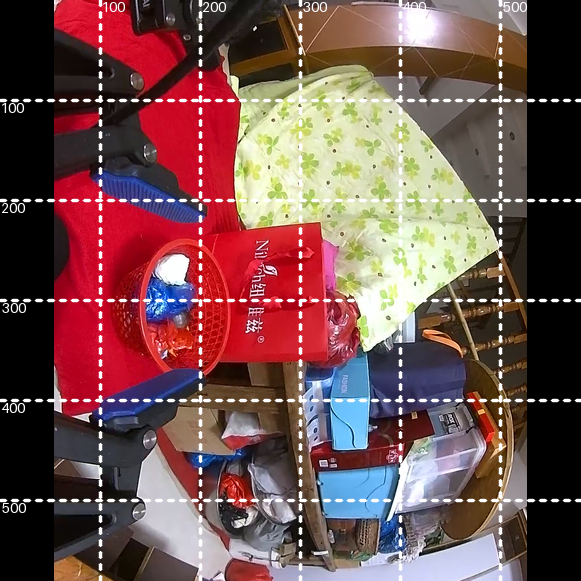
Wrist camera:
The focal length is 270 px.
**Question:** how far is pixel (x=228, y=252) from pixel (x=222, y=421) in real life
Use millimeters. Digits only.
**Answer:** 629

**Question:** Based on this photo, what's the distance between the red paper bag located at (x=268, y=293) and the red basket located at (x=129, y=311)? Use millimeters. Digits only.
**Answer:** 311

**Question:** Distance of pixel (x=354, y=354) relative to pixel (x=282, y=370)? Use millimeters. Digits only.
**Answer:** 196

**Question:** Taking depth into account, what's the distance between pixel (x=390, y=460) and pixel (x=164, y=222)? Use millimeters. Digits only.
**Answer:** 969

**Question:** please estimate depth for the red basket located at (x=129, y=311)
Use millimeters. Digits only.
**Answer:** 356

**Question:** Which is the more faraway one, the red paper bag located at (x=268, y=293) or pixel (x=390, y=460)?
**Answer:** pixel (x=390, y=460)

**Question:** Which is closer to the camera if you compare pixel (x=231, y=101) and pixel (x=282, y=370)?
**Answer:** pixel (x=282, y=370)

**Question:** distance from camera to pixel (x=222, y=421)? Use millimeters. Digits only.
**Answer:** 886

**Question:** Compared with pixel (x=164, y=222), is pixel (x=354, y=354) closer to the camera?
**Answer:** No.

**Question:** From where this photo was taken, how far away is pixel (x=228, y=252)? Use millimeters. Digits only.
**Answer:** 683

